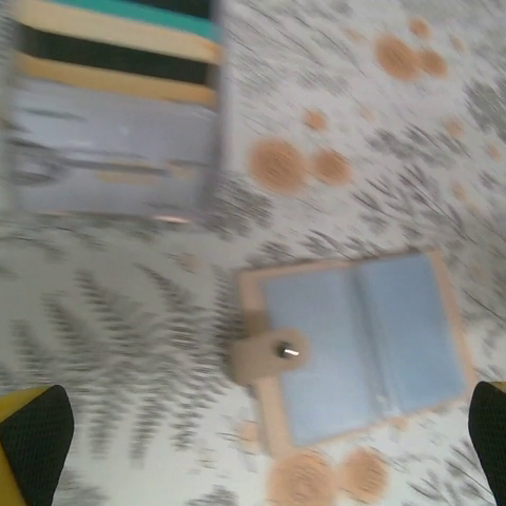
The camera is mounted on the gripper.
1. I'm curious how wide the card holder @ (x=374, y=326) is. [millimetres]
103mm
